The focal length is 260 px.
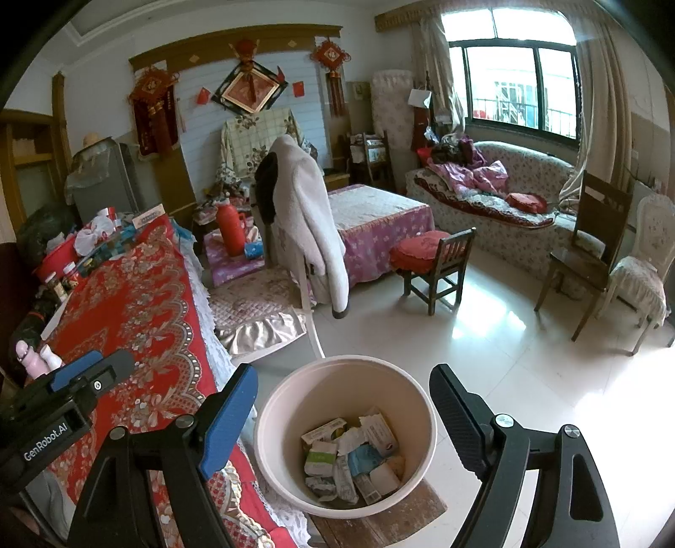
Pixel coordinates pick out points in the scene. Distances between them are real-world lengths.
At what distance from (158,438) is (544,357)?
1602 millimetres

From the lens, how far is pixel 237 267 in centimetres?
130.8

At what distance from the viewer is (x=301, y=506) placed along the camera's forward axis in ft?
0.817

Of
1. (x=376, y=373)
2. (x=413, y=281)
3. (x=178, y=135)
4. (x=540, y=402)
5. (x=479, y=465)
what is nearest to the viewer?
(x=479, y=465)

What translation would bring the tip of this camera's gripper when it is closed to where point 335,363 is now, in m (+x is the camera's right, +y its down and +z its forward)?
(-0.007, 0.071, 0.306)

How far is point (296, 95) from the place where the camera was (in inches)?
91.22

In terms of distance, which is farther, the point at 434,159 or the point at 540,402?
the point at 434,159

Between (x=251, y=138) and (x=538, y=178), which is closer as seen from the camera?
(x=538, y=178)

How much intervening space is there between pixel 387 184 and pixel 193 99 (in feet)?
8.423

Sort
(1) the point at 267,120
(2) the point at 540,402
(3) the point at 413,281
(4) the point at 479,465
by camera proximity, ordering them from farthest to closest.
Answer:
(1) the point at 267,120, (3) the point at 413,281, (2) the point at 540,402, (4) the point at 479,465

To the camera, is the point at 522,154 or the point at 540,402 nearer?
the point at 540,402

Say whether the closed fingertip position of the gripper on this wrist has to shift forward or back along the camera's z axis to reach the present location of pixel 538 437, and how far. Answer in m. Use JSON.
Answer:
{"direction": "back", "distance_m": 0.066}

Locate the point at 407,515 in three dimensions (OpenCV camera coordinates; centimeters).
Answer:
(14.3, 44.8, 39.1)

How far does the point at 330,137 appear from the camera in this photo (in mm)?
2839

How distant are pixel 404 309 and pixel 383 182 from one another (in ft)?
7.055

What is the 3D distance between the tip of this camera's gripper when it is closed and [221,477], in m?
0.259

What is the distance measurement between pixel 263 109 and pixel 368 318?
255.1 centimetres

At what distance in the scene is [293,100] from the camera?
2.345 meters

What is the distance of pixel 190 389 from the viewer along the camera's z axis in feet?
1.160

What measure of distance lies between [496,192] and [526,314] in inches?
46.70

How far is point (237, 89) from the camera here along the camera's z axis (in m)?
1.958

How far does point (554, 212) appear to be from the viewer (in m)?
1.474

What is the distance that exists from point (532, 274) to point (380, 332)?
133.4cm

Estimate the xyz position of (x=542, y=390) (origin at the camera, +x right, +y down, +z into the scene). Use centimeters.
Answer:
(101.4, 44.9, 95.1)

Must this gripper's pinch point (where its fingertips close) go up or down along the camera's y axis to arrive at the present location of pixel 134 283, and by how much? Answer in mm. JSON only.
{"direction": "up", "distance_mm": 93}

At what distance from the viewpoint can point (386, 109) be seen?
2.574 m

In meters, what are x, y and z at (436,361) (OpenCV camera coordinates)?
(0.492, 0.306, 1.224)
